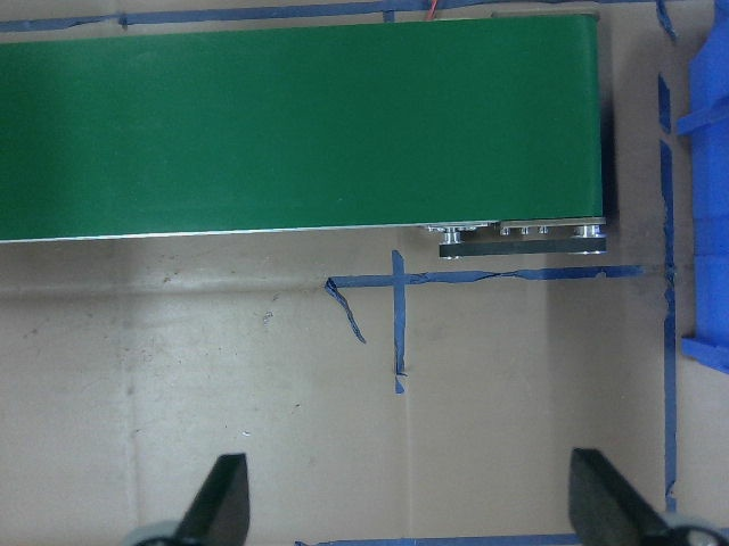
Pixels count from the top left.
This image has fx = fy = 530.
Give the depth of the point at <460, 447> relative to the camera.
47.6 centimetres.
Going by depth from the camera, is the point at <286, 110> the nearer one relative to the point at <542, 408>?
Yes.
Quick one: depth of the point at <189, 185>?
40.4 centimetres.
